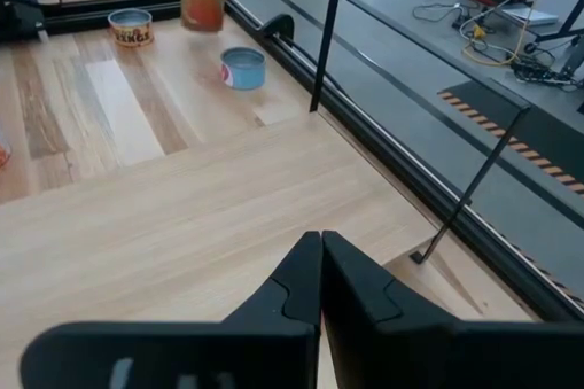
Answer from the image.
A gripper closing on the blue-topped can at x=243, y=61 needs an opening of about 2.4 inches.
